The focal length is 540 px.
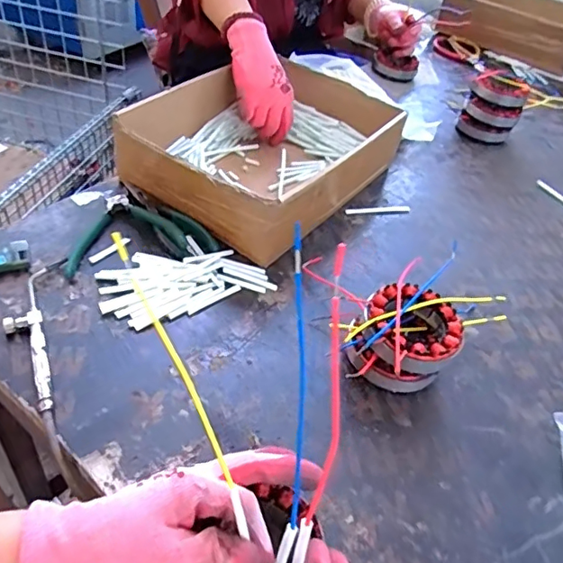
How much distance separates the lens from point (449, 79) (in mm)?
1049

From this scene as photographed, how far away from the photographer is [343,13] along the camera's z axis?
1138mm

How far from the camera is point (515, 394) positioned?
0.515 m

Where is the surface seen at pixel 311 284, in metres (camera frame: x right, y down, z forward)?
(0.031, 0.002, 0.574)

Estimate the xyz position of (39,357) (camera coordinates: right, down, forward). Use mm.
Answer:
(-205, 63, 452)

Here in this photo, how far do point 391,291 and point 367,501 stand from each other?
180mm

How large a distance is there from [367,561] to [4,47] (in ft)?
4.885

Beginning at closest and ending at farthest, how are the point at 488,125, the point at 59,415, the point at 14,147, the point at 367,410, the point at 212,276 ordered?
the point at 59,415
the point at 367,410
the point at 212,276
the point at 488,125
the point at 14,147

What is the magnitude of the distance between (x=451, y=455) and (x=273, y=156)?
0.462m

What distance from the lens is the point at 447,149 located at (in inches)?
32.99

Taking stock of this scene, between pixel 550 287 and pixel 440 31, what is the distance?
764mm

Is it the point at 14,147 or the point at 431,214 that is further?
the point at 14,147

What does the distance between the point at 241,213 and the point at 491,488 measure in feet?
1.119

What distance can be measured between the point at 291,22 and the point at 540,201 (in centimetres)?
60.1

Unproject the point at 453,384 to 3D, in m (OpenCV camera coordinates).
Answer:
(0.160, 0.095, 0.513)

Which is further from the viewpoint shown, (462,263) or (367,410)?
(462,263)

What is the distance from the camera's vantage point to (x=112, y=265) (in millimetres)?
555

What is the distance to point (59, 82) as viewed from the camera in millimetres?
1350

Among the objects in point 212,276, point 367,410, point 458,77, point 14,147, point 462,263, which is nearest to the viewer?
point 367,410

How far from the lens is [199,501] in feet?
1.088

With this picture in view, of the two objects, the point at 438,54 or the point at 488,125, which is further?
the point at 438,54

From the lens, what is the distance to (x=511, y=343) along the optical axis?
562mm

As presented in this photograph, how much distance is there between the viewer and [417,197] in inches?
29.03
